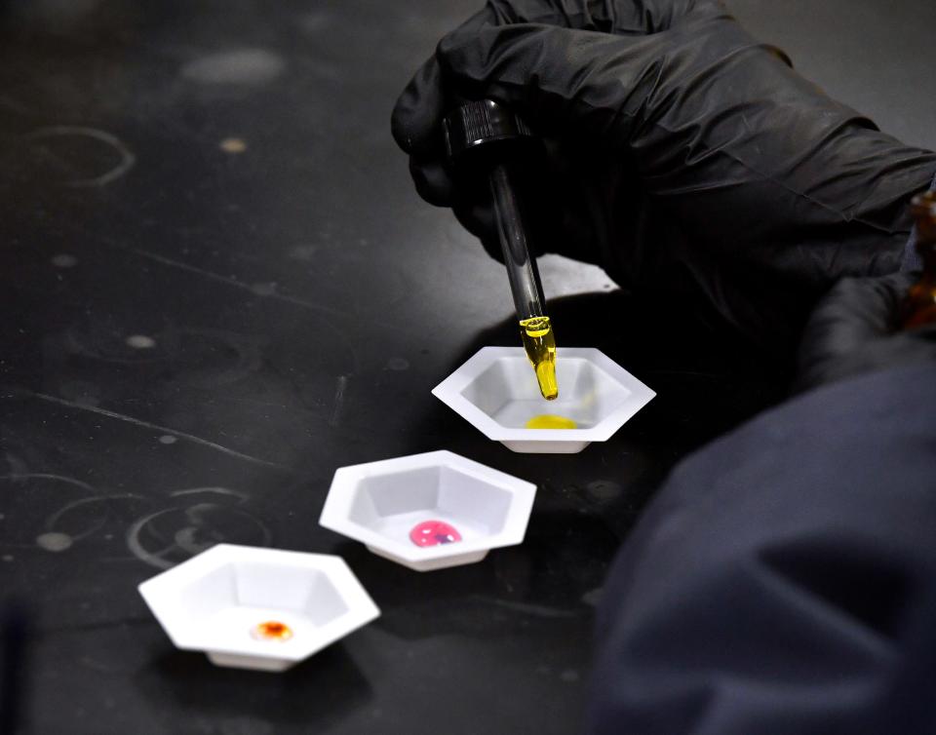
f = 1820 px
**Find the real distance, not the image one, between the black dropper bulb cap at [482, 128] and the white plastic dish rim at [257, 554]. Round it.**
14 cm.

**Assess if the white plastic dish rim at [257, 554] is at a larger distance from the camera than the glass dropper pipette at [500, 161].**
No.

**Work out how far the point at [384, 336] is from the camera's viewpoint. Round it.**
52 cm.

